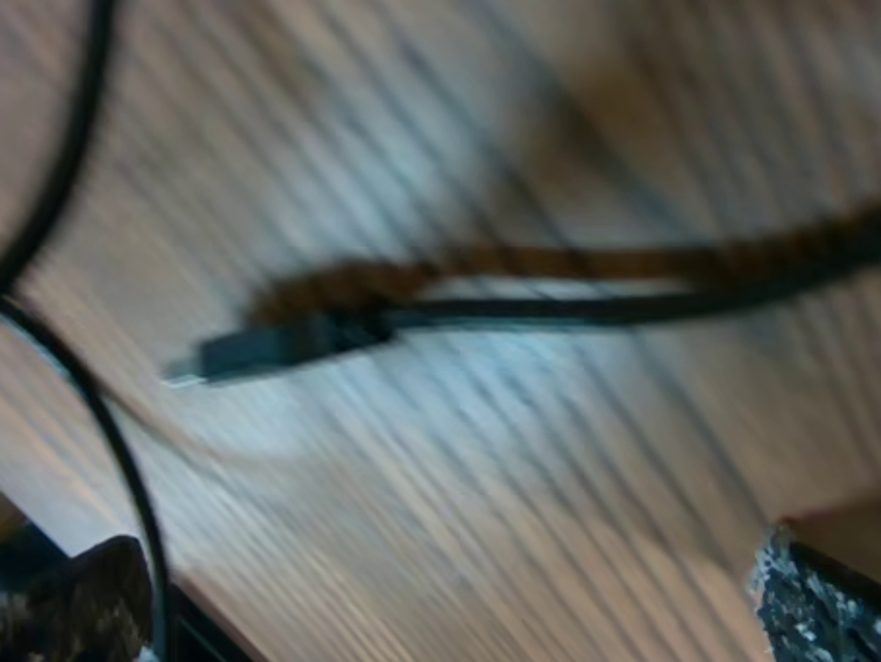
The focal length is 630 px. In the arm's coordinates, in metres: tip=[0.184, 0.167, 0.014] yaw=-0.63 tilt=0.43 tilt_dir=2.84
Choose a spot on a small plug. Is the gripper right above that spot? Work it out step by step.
Small plug: pixel (272, 348)
Going straight down, the gripper lands at: (509, 472)
Offset right in the image: about -0.035 m
Offset up in the image: about 0.026 m
Image right, in the arm's axes = (cos(yaw), sin(yaw)) = (cos(-0.63), sin(-0.63)) = (0.808, -0.589)
Image up, in the arm's axes = (-sin(yaw), cos(yaw)) = (0.589, 0.808)
Move = offset right * image right + offset up * image up = -0.035 * (0.808, -0.589) + 0.026 * (0.589, 0.808) = (-0.013, 0.042) m
Target = tip + move = (0.184, 0.167) + (-0.013, 0.042) = (0.171, 0.209) m
Distance to move = sqrt((-0.013)^2 + 0.042^2) = 0.044 m
Lined up (within 0.02 m)? 0.044 >= 0.02, so no
